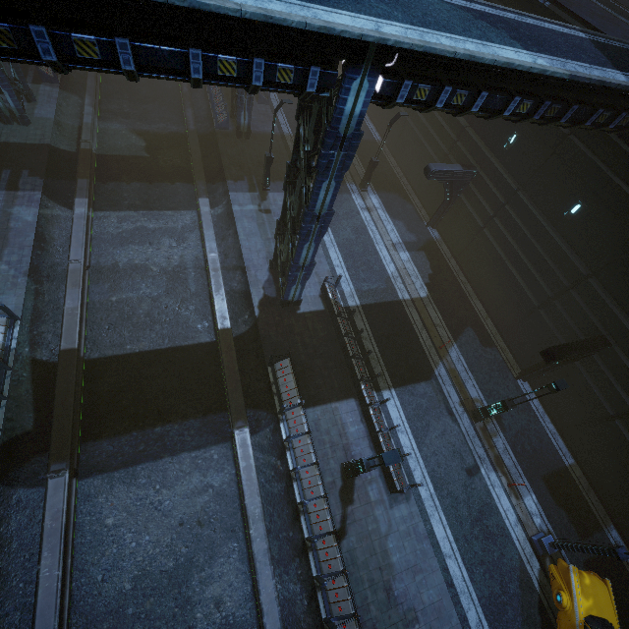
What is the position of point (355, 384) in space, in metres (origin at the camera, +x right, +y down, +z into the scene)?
(2.01, 3.46, 15.48)

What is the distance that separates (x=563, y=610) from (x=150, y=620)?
15.0 meters

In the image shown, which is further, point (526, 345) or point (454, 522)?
point (526, 345)

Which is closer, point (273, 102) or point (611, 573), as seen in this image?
point (611, 573)

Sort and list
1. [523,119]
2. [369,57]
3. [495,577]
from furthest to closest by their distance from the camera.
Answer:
[495,577]
[523,119]
[369,57]

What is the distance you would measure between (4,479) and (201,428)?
6.67m

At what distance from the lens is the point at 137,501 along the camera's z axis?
1227 cm

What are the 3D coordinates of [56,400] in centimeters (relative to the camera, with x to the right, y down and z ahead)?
(-1045, 348, 1273)

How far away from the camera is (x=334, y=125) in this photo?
888 cm

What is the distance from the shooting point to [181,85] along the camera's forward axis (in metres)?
26.2

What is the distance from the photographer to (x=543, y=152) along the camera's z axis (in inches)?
637

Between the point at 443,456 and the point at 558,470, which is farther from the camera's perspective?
the point at 558,470

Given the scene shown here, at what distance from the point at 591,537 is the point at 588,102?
18425 millimetres

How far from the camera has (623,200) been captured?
522 inches

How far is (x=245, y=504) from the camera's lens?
12.4 metres

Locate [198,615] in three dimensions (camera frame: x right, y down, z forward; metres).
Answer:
(-4.10, 10.60, 11.06)

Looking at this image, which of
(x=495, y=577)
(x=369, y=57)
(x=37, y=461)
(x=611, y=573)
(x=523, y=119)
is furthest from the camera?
(x=611, y=573)

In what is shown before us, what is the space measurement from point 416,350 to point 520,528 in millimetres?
9062

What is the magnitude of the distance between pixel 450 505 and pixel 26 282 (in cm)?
2171

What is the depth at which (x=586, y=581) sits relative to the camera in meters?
12.0

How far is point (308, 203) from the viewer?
11.4 m

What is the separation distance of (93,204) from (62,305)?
7.16 m

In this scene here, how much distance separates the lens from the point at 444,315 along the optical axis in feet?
63.8
